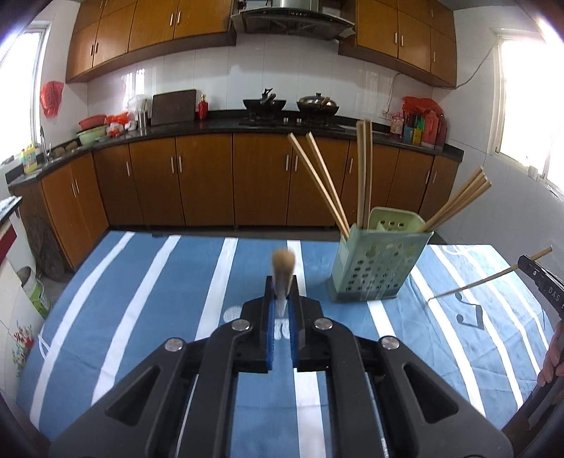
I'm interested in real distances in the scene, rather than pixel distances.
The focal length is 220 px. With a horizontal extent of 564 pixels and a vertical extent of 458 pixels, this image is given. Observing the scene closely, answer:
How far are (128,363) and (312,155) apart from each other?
4.381 ft

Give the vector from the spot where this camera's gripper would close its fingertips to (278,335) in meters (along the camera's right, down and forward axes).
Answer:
(-0.003, 0.106, 0.134)

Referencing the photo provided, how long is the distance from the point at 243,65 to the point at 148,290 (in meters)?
1.775

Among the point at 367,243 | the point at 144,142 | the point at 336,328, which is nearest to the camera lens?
the point at 336,328

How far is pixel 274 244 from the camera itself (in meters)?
0.435

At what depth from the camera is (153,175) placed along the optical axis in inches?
48.73

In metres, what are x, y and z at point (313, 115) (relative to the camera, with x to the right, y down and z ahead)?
(0.223, -0.807, 1.358)

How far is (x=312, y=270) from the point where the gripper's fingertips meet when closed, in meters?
0.257

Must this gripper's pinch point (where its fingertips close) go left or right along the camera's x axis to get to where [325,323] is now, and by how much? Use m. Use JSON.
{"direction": "right", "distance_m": 0.017}

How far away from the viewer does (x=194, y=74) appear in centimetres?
134.0

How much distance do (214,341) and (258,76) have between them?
6.125 ft

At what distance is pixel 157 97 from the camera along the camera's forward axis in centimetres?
134.5

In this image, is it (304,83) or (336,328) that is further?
(304,83)

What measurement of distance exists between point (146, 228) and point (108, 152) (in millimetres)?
670

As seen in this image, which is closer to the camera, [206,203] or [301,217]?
[206,203]

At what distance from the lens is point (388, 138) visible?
1.397 m

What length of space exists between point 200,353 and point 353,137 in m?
1.422

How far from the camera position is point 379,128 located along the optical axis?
1.701 metres

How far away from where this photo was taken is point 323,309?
1.006ft

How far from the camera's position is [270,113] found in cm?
132.8

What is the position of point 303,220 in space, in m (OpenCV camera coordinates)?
(0.160, -0.071, 1.546)

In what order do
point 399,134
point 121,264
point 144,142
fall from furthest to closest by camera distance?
point 399,134, point 144,142, point 121,264

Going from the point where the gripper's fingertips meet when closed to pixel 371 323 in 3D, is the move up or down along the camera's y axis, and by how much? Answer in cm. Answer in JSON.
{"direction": "down", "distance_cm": 10.6}

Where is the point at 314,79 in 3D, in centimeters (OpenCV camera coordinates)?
(27.8, -124.3, 146.5)

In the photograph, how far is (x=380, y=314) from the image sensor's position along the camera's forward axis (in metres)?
0.298

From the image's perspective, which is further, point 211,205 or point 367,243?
point 211,205

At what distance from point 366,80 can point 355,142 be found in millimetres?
830
